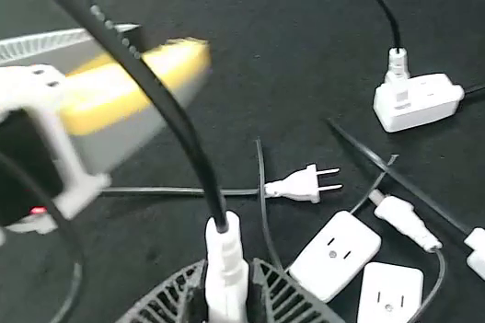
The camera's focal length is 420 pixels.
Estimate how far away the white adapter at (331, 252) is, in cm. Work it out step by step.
Real size ≈ 3.1 cm
Edge pixels: (314, 237), (355, 275)
Size in pixels = sqrt((355 - 314)^2 + (275 - 237)^2) = 56 px
Depth = focal length * real size / size in pixels = 420 * 3.1 / 56 = 23.2 cm
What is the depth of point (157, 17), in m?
0.396
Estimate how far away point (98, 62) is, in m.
0.175
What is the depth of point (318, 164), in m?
0.289
